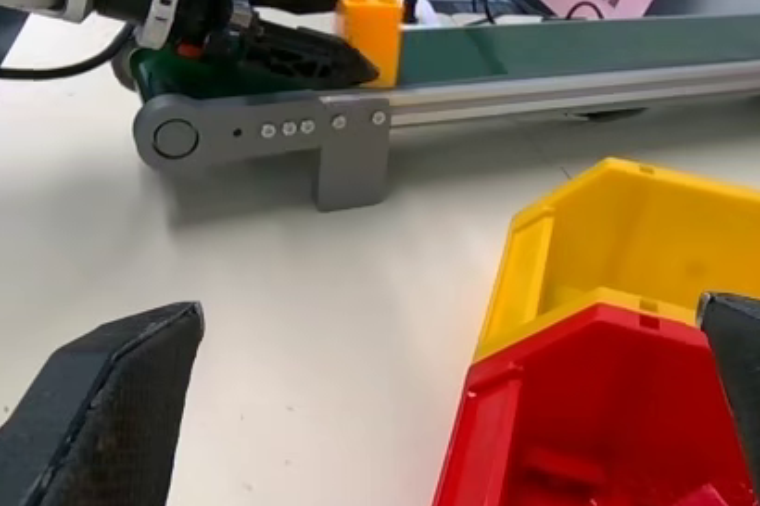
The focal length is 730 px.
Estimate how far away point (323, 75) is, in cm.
40.3
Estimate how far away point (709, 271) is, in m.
0.361
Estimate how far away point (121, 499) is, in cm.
7.2
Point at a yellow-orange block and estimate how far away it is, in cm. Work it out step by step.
Location: (371, 15)
Endpoints: (343, 37), (401, 37)
Size in the image = 401 − 343 = 58 px
True size ≈ 3.3 cm
Distance = focal length × true size ÷ size in the image = 730 × 3.3 ÷ 58 = 41.5 cm
